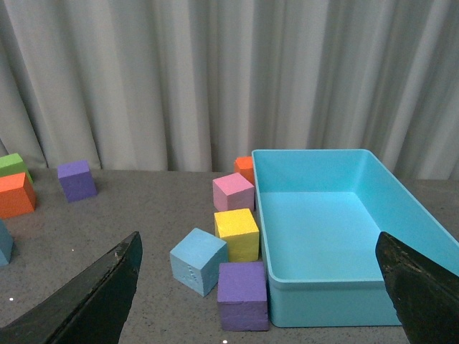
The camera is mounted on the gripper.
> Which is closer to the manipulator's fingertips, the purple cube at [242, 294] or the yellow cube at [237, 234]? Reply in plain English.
Looking at the purple cube at [242, 294] and the yellow cube at [237, 234], the one closer to the robot's fingers is the purple cube.
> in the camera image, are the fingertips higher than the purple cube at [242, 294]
Yes.
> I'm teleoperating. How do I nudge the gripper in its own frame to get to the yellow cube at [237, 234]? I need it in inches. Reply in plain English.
The TCP reaches the yellow cube at [237, 234] after a tool-frame translation of 0.1 inches to the right, 8.8 inches down and 9.9 inches forward.
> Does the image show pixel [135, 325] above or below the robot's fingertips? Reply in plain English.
In the image, pixel [135, 325] is below the robot's fingertips.
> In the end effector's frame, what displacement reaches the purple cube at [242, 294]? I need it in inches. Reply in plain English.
In the gripper's own frame, the offset from the fingertips to the purple cube at [242, 294] is 0.2 inches to the right, 8.8 inches down and 5.8 inches forward.
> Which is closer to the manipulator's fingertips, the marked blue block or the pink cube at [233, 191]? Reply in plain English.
Looking at the marked blue block and the pink cube at [233, 191], the one closer to the robot's fingers is the marked blue block.
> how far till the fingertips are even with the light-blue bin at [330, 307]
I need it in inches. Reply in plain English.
Moving straight along its axis, the tool tip reaches the level of the light-blue bin after 5.4 inches.
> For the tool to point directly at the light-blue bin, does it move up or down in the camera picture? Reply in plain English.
In my own camera frame, to point at the light-blue bin I have to go down.
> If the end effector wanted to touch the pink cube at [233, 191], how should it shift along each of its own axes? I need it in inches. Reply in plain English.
Using the gripper's own axes, the move from the fingertips to the pink cube at [233, 191] is 0.1 inches to the left, 8.6 inches down and 14.3 inches forward.
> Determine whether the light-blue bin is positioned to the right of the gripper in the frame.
Yes
